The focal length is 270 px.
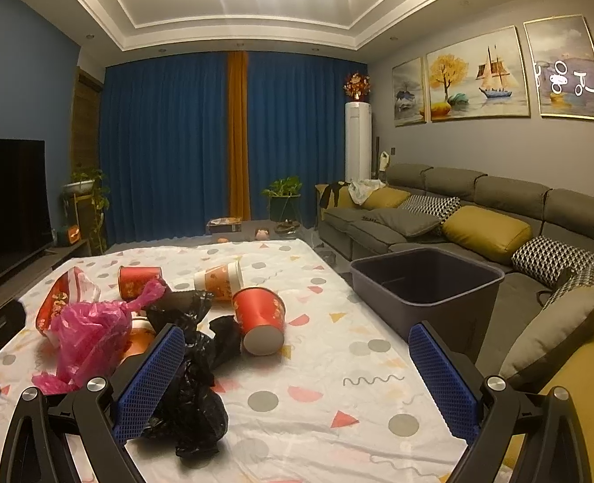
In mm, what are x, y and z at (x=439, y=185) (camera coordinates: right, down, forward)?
(1246, -496, 2148)

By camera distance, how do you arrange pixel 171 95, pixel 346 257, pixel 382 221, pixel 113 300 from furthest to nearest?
pixel 171 95 → pixel 346 257 → pixel 382 221 → pixel 113 300

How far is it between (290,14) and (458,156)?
7.762ft

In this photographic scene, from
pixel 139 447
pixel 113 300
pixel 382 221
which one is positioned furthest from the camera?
pixel 382 221

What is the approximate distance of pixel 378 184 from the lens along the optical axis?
2.789 meters

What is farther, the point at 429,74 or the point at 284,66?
the point at 284,66

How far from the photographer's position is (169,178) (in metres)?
3.026

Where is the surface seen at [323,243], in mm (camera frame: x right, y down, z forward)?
(287, 16, 3001)

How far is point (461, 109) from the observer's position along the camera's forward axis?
1938mm

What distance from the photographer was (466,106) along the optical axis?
6.139 feet

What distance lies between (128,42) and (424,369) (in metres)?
3.720

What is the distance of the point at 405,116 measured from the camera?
2760mm

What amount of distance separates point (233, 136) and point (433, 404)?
11.032ft

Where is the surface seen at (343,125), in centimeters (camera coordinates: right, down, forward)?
(62.0, -154.5, 338.8)

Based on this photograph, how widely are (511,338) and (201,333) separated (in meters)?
0.882

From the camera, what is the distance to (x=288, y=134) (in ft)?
10.805

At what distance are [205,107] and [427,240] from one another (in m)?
2.857

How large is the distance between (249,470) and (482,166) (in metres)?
2.444

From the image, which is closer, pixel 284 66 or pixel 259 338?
pixel 259 338

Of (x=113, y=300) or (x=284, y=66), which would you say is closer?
(x=113, y=300)

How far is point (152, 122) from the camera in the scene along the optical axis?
2.805 m

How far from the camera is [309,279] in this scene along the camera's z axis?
55.0cm

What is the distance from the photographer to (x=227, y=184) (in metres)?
3.245
